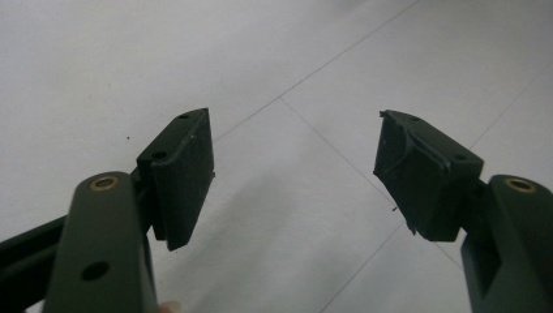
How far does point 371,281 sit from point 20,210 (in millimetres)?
164

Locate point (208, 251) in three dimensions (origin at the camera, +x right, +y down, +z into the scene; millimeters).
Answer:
(-31, 42, 127)

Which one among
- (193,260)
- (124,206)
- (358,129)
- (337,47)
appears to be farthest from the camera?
(337,47)

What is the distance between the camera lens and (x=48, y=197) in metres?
0.133

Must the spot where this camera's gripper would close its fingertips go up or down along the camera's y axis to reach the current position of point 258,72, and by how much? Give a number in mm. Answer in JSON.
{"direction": "up", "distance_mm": 47}

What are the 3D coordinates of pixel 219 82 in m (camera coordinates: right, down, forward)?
(-0.034, -0.044, 0.167)

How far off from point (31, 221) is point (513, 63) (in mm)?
283

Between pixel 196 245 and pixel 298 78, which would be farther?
pixel 298 78

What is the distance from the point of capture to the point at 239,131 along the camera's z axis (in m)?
0.154

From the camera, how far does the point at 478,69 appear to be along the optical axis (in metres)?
0.176

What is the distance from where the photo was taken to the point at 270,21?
191 mm

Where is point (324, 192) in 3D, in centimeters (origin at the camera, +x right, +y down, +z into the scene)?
(2.4, 1.8, 14.1)

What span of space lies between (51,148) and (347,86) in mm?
165

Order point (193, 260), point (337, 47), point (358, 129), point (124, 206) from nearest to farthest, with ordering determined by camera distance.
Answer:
1. point (124, 206)
2. point (193, 260)
3. point (358, 129)
4. point (337, 47)

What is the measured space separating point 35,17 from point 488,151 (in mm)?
288

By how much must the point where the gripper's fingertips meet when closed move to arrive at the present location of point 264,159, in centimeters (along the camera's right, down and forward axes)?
(-1.1, 0.6, 3.9)

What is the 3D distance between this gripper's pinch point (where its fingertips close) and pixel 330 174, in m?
0.046

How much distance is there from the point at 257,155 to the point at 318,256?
5.8cm

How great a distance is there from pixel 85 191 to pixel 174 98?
9.9 cm

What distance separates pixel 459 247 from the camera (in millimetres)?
133

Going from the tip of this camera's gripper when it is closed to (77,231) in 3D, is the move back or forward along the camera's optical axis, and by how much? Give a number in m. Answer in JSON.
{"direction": "back", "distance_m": 0.047}

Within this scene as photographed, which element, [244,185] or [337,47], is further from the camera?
[337,47]

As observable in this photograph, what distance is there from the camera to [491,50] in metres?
0.183

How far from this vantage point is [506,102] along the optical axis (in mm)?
168

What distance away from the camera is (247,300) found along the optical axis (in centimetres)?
11.9

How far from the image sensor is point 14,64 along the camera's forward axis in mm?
166

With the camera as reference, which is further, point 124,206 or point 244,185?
point 244,185
